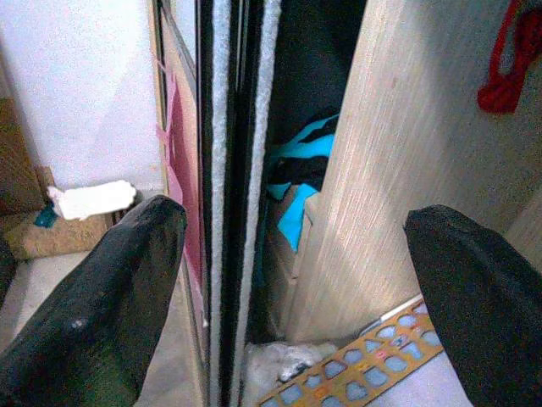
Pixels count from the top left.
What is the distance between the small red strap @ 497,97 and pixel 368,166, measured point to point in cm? 14.7
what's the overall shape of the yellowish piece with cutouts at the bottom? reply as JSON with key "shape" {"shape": "long flat strip"}
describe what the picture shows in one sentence Two dark gripper fingers frame an open pale wood cupboard with bright blue and black fabric inside, a red item hanging at the upper right, and a yellowish strip with rows of cutouts at the bottom.
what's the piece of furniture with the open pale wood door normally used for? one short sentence It's normally used for storing clothes and other belongings.
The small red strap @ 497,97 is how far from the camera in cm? 35.8
